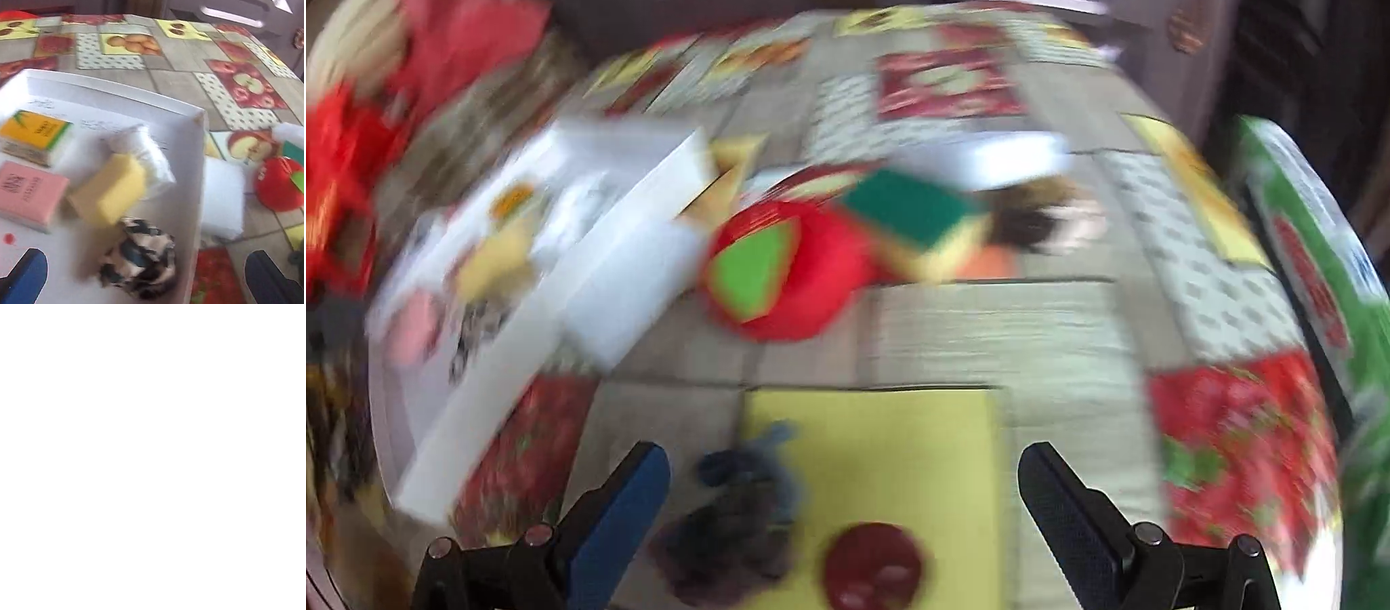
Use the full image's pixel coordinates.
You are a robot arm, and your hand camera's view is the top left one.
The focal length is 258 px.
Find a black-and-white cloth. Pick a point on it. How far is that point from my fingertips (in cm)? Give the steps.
Where the fingertips would meet: pixel (145, 253), depth ≈ 13.1 cm
Black-and-white cloth: pixel (138, 260), depth ≈ 18.8 cm
Forward = object depth − fingertip depth = 18.8 − 13.1 = 5.7 cm
Right of the fingertips ≈ -0.5 cm
Down from the fingertips ≈ 2.1 cm
Straight-line distance = √(forward² + right² + down²) = √(5.7² + (-0.5)² + 2.1²) = 6.1 cm
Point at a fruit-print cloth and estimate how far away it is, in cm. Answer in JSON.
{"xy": [232, 88], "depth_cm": 42.8}
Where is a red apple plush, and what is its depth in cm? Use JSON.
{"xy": [282, 184], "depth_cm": 25.2}
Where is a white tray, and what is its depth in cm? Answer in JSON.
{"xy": [193, 179], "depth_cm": 25.3}
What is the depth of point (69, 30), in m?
0.474
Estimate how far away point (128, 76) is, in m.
0.393
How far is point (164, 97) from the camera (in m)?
0.302
